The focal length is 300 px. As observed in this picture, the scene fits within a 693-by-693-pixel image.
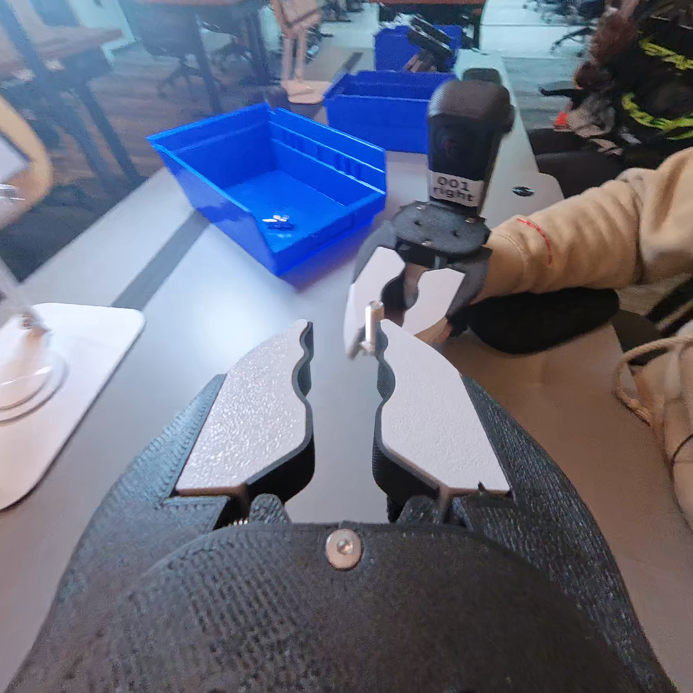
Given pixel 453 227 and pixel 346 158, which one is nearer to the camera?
pixel 453 227

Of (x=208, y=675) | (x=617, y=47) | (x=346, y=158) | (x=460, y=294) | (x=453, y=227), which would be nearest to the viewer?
(x=208, y=675)

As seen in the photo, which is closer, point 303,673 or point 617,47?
point 303,673

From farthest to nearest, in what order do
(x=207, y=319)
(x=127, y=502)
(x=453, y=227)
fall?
(x=207, y=319), (x=453, y=227), (x=127, y=502)

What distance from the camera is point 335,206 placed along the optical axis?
50.5 cm

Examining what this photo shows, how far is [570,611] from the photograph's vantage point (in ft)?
0.144

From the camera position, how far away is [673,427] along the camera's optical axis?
0.816ft

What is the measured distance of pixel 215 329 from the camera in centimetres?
35.9

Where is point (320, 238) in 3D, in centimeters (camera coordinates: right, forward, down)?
(-3.5, 40.0, -14.6)

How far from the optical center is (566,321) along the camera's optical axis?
33.2cm

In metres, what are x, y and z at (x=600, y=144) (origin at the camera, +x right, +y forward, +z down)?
(0.709, 0.832, -0.567)

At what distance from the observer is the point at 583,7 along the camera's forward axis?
12.808 feet

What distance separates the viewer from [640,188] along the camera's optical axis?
31.5 centimetres

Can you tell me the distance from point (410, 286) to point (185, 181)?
393mm

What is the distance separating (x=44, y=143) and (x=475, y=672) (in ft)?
7.675

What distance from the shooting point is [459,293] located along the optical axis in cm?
20.5

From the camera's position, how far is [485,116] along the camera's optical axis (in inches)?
6.40

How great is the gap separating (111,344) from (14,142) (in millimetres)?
194

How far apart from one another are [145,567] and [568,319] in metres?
0.404

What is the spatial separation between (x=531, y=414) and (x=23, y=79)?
7.655 ft

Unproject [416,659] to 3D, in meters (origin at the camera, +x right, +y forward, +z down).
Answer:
(0.009, 0.039, 0.041)

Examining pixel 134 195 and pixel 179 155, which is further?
pixel 134 195

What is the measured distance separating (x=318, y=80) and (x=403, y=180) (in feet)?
2.737
